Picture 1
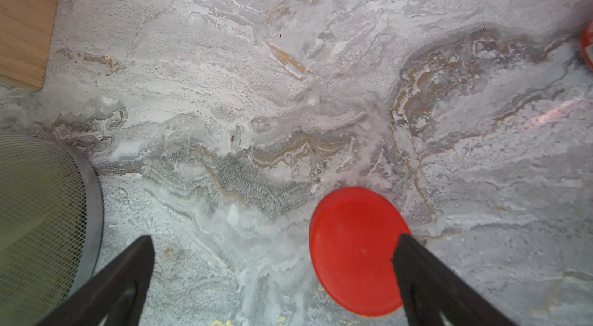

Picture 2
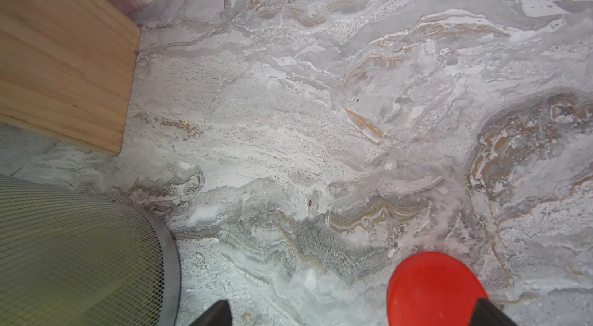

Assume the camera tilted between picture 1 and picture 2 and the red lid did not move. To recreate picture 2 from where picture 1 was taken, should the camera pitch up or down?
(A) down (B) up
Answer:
B
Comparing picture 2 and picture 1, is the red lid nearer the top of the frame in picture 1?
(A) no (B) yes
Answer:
B
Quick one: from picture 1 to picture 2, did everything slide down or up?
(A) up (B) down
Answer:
B
